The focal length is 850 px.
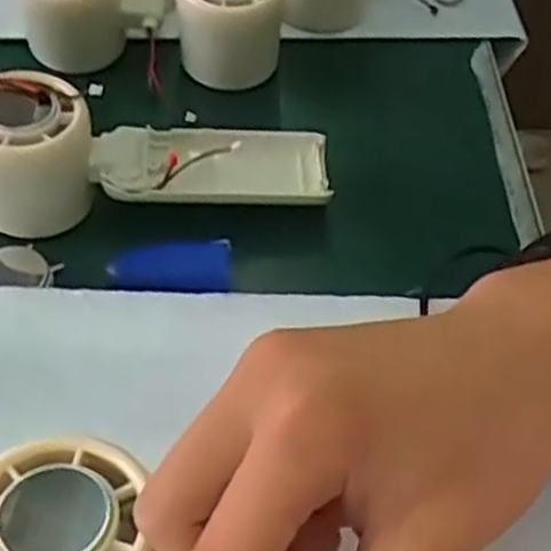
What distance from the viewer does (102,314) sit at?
0.337 m

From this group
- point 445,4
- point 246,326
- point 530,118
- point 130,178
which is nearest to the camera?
point 246,326

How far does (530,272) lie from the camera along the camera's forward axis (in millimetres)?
271

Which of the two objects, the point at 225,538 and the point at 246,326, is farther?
the point at 246,326

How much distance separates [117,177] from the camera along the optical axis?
386 millimetres

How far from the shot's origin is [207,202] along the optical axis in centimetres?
39.4

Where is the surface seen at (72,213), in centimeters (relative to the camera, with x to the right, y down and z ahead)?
(-9.3, -2.8, 39.0)

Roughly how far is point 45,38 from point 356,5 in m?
0.182

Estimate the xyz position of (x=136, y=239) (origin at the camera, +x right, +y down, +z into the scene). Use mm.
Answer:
(-64, -17, 395)

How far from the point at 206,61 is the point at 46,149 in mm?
135

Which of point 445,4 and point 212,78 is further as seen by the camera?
point 445,4

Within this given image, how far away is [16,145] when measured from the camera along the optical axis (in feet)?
1.182

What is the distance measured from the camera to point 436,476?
20.5cm

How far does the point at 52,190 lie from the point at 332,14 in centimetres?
22.4

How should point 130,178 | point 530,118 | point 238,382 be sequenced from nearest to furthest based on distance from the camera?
1. point 238,382
2. point 130,178
3. point 530,118

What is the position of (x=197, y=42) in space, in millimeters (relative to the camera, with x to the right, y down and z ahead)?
(-42, -125, 459)

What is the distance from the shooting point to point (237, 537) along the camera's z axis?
0.197 meters

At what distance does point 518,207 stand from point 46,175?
0.226 metres

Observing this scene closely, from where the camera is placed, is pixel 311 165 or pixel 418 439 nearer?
pixel 418 439

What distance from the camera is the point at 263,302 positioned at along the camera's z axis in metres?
0.346

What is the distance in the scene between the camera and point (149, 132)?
0.409 metres

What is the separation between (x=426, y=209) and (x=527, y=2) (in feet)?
1.111

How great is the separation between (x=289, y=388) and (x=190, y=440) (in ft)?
0.116
